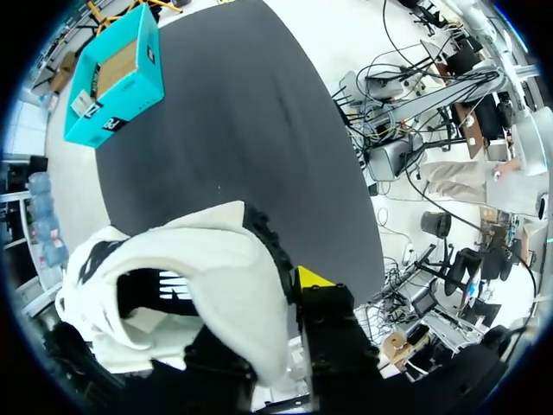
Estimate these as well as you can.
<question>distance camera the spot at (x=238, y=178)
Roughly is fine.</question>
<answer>16 in.</answer>
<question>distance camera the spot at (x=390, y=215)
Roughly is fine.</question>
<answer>54 in.</answer>
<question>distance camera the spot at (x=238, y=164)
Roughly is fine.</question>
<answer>16 in.</answer>
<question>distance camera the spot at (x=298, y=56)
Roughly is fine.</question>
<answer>15 in.</answer>
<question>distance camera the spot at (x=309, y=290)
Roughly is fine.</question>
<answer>3 in.</answer>
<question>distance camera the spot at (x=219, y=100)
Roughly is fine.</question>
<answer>15 in.</answer>
